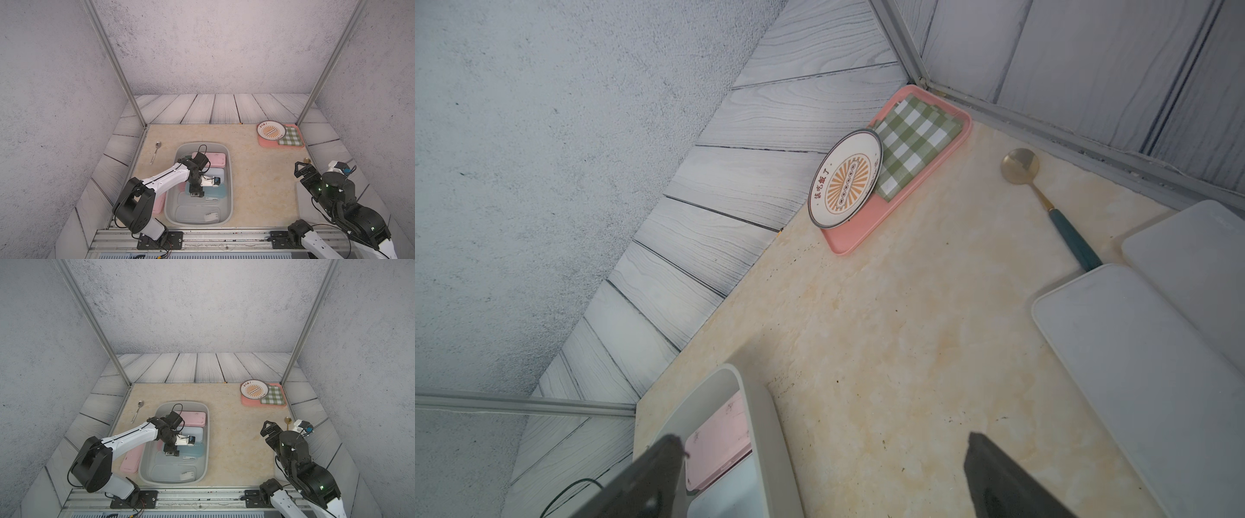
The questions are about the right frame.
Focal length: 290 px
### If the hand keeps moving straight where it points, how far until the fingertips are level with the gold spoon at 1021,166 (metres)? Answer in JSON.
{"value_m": 0.333}

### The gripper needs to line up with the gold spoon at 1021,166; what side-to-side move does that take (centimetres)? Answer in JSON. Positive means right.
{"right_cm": 25.2}

